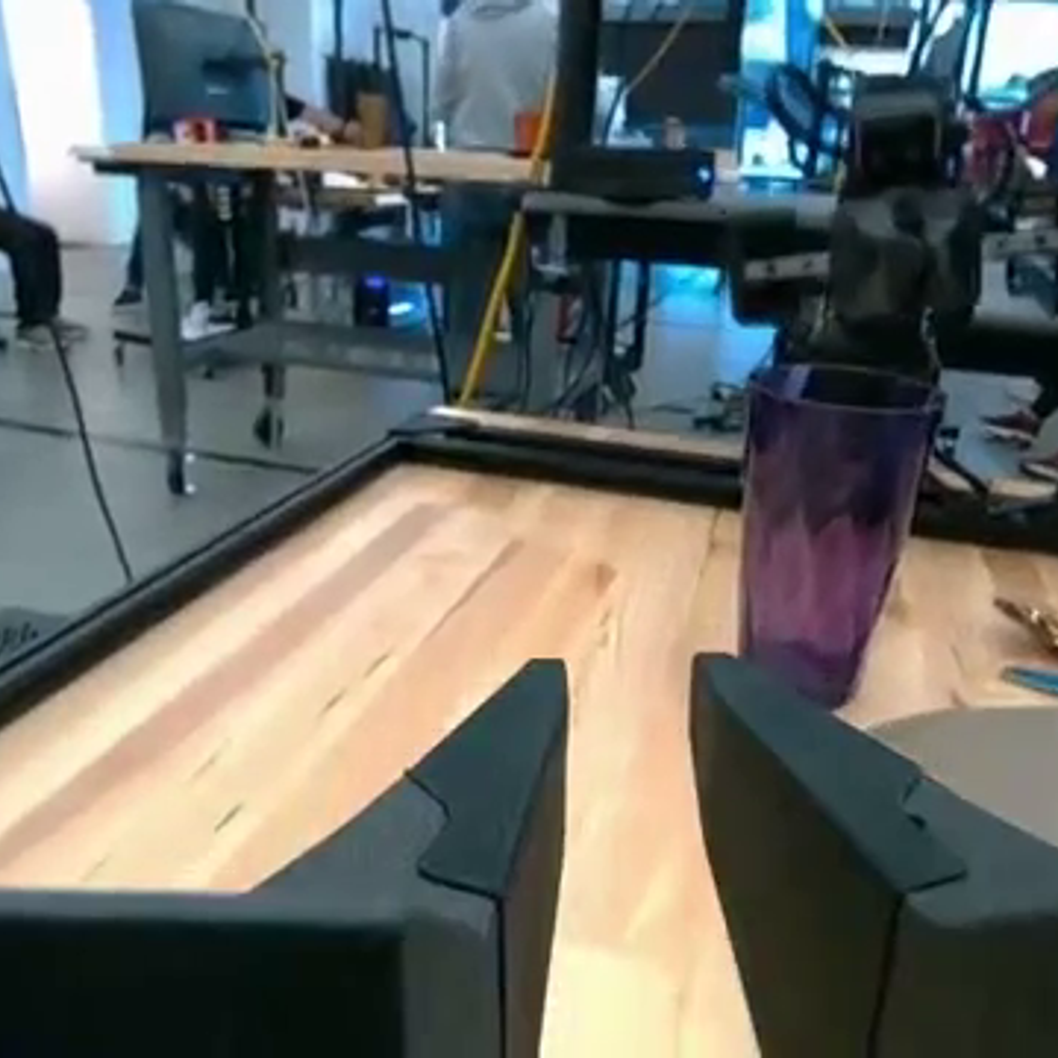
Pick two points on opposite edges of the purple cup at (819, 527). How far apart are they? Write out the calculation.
Physical size ≈ 7.4 cm
Edges: (744, 507), (900, 550)
Apparent size = √((900 - 744)² + (550 - 507)²) = 162 px
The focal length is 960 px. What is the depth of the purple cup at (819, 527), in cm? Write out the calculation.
Depth = focal length × physical size / apparent size = 960 × 7.4 / 162 = 43.9 cm
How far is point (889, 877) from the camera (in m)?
0.061
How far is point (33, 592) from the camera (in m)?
2.335
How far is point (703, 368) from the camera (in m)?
4.425
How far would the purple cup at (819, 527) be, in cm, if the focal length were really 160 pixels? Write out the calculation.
Depth = focal length × physical size / apparent size = 160 × 7.4 / 162 = 7.3 cm
